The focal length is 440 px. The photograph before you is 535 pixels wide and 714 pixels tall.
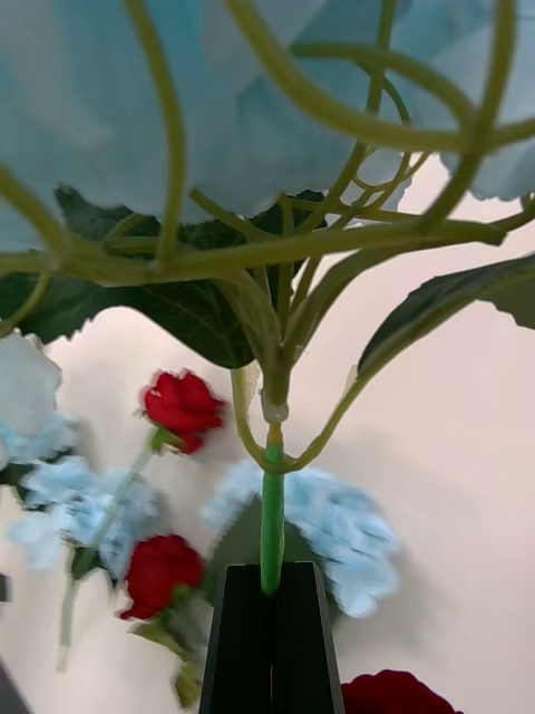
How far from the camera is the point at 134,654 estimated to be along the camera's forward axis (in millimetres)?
465

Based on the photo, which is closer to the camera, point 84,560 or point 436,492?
point 436,492

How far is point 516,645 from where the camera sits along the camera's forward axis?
271 mm

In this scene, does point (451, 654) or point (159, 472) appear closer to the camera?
point (451, 654)

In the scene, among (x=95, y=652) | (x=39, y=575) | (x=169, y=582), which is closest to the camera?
(x=169, y=582)

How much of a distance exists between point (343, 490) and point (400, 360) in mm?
116

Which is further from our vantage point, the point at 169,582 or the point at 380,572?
the point at 169,582

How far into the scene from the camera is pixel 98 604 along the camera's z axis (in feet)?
1.714

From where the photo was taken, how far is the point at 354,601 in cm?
28.0

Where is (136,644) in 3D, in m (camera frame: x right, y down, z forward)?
(-0.135, 0.308, 0.467)

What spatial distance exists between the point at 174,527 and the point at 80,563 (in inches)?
3.90

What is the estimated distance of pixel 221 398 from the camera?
483mm

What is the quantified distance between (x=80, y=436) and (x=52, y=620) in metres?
0.241

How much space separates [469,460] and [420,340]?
0.101 metres

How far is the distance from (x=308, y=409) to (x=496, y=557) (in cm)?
18.7

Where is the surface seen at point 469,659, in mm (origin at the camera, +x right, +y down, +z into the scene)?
(136, 197, 284)

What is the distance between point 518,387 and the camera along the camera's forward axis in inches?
12.08

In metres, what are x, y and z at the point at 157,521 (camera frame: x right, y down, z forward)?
(-0.118, 0.185, 0.496)

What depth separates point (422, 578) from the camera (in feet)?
1.028

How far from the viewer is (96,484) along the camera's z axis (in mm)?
454

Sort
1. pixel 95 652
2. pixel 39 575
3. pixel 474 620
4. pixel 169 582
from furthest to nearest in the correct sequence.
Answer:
1. pixel 39 575
2. pixel 95 652
3. pixel 169 582
4. pixel 474 620

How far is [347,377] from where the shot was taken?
0.394 m

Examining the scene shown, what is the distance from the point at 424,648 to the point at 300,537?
122mm
